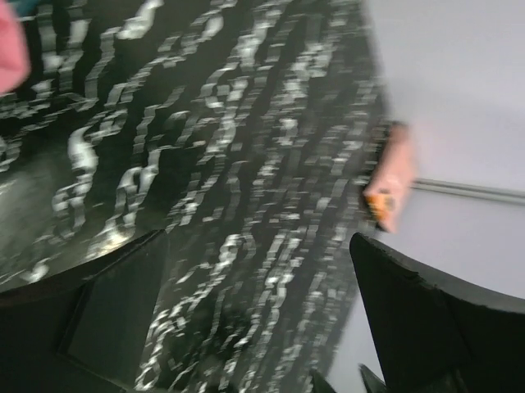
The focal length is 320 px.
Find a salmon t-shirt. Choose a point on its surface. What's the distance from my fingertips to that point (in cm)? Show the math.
Where the fingertips would meet: at (259, 241), depth ≈ 14.9 cm
Salmon t-shirt: at (392, 184), depth ≈ 81.9 cm
Forward = object depth − fingertip depth = 81.9 − 14.9 = 67.0 cm
Right of the fingertips ≈ 33.3 cm
Down from the fingertips ≈ -5.8 cm
Distance = √(forward² + right² + down²) = √(67.0² + 33.3² + (-5.8)²) = 75.0 cm
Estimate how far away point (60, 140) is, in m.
0.24
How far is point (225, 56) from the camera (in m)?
0.36
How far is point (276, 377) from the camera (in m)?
0.59
